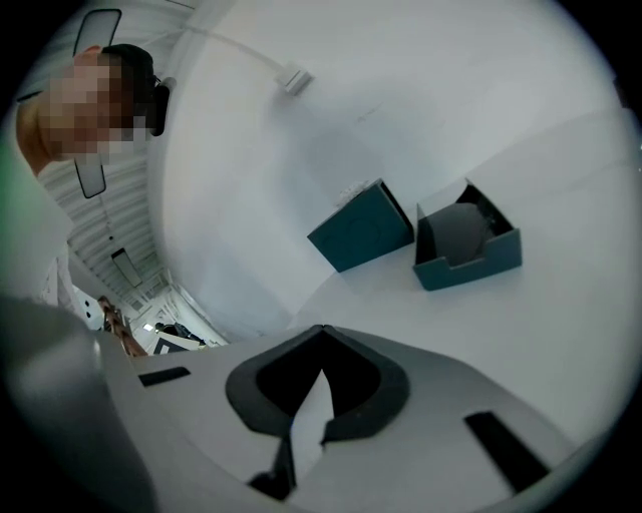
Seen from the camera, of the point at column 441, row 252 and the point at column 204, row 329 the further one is the point at column 204, row 329.
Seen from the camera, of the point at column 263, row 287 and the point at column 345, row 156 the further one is the point at column 263, row 287.
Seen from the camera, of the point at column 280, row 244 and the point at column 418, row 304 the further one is the point at column 280, row 244.
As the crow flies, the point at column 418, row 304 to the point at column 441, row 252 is 100 mm.
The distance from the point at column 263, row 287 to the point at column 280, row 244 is 403 mm.
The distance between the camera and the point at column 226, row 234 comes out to 814 mm.
